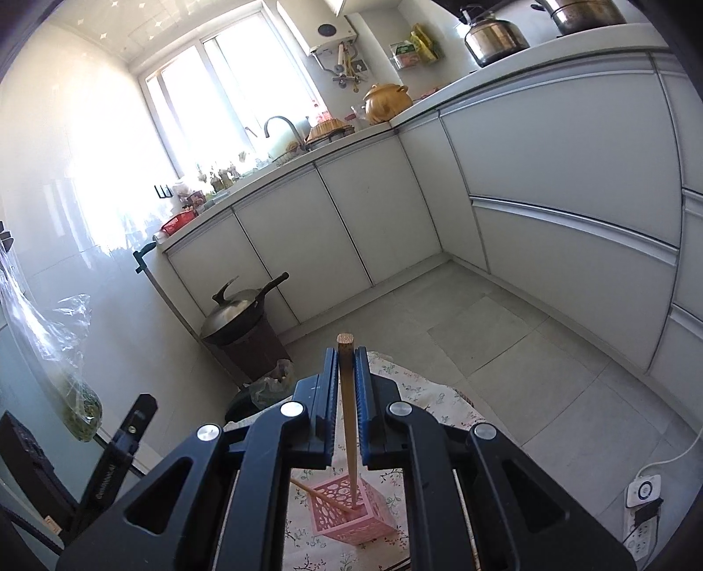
**Question:** What's the range from the camera to point (285,133)? I need it in feet. Digits only.
**Answer:** 4.3

**Question:** Judging by depth only, is point (141,444) nearer to the viewer than point (371,221)? Yes or no?
**Answer:** yes

**Question:** What's the z-distance of point (407,384) from the camera? I need it in feet. Digits only.
**Answer:** 1.7

**Question:** How far are point (407,384) and point (295,356) from each other? I need it in feet. Digits only.
**Answer:** 2.8

**Question:** what is distance between point (141,444) and point (285,133)
I need it in feet. Digits only.
**Answer:** 5.1

**Question:** please estimate depth for point (276,81)
I need it in feet. Digits only.
**Answer:** 4.6

**Question:** From the camera, how far is point (295,356)? I need it in feet. Digits only.
**Answer:** 4.1

